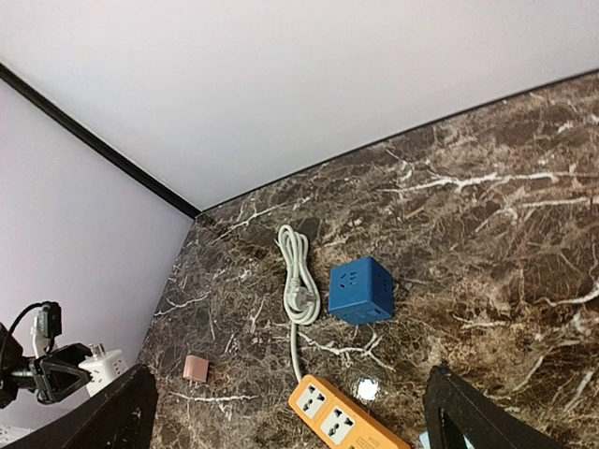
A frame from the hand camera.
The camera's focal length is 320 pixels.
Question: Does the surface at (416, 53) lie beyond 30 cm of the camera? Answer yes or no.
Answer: yes

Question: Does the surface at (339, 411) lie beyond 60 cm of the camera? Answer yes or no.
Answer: no

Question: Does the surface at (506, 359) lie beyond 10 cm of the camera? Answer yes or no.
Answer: yes

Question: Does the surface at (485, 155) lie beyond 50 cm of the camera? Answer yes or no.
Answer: no

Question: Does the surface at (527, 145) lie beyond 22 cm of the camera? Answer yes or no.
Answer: yes

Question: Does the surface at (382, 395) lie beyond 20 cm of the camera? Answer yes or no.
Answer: yes

